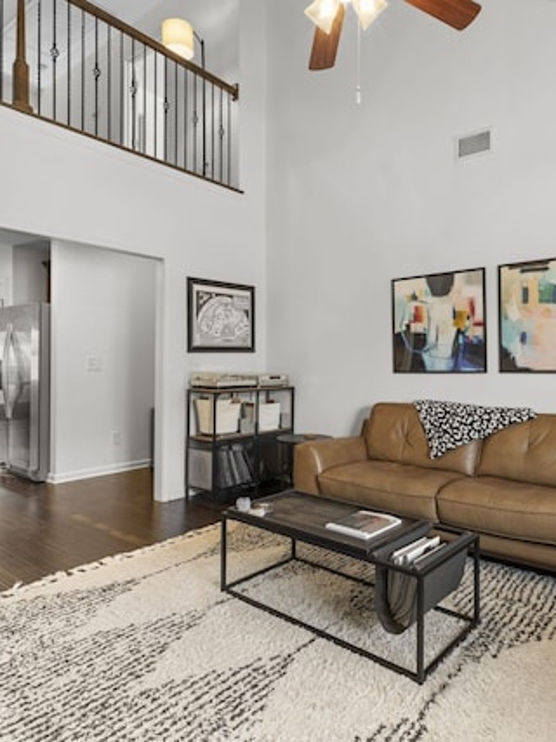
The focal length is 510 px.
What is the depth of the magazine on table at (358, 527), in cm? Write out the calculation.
Opposite edges: (324, 526), (401, 519)
Real span ≈ 33.6 cm
Apparent span = √((401 - 324)² + (526 - 519)²) = 77 px
Distance from the camera = focal length × real span / apparent span = 510 × 33.6 / 77 = 222.5 cm
